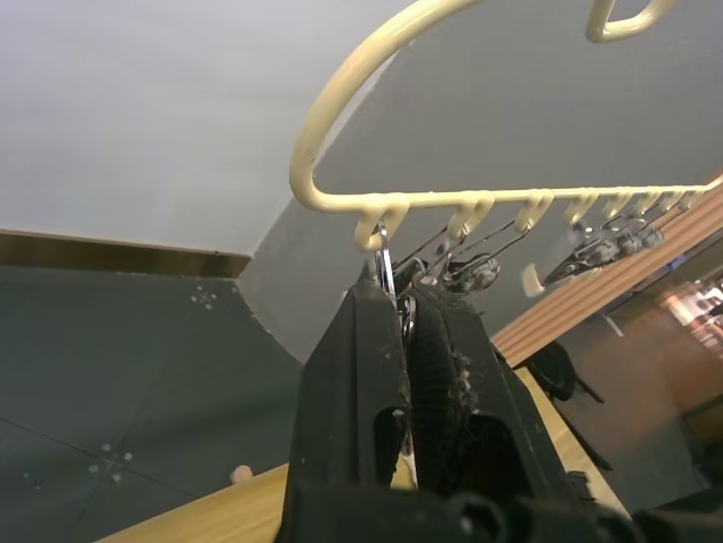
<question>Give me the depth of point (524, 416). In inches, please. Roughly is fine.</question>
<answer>That's 3in.</answer>
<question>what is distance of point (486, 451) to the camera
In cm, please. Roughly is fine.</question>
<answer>The depth is 6cm.</answer>
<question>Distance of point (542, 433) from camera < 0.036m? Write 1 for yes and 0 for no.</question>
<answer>0</answer>
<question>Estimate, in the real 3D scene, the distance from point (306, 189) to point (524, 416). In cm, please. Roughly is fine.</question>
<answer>Estimated: 6cm.</answer>
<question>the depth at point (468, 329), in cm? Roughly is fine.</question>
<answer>Somewhere near 8cm.</answer>
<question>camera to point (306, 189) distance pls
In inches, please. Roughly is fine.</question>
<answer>Point (306, 189) sits about 4in away.</answer>
